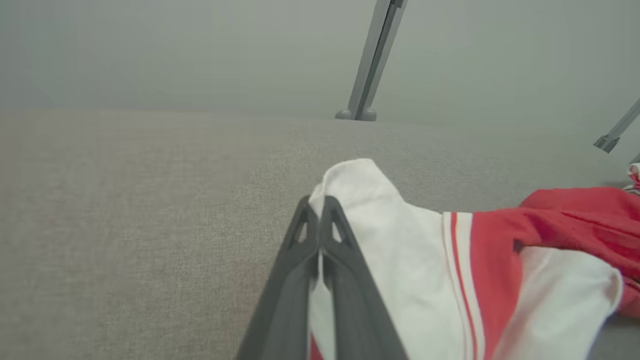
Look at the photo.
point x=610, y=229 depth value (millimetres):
182
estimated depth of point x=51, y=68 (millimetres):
513
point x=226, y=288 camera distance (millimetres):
176
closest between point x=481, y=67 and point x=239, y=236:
point x=239, y=236
